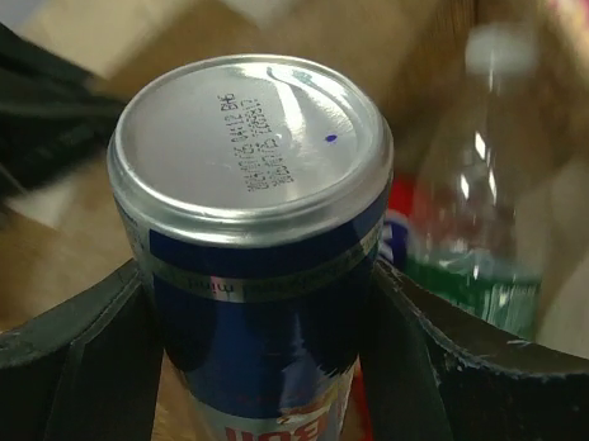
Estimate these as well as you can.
The estimated depth of the silver-and-blue drink can at (251, 265) from the camera is 0.08 m.
The distance between the lens and the point at (307, 238) is 0.08 m.
The point at (293, 162) has a depth from the camera of 0.08 m.
The point at (75, 404) and the silver-and-blue drink can at (251, 265) sit about 0.03 m from each other.
The segment joining the point at (446, 200) and the point at (307, 238) has a length of 0.17 m.
